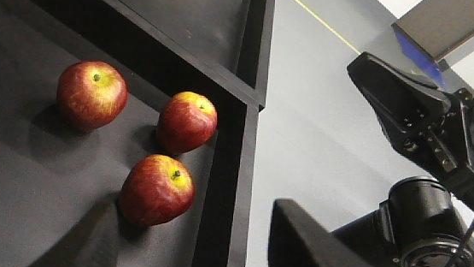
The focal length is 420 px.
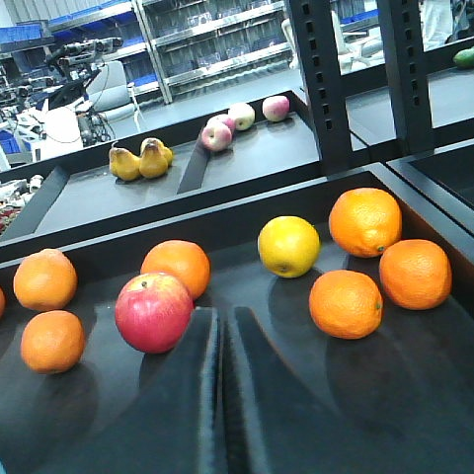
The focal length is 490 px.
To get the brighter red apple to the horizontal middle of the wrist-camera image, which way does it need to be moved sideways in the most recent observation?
Right
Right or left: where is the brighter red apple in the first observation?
Left
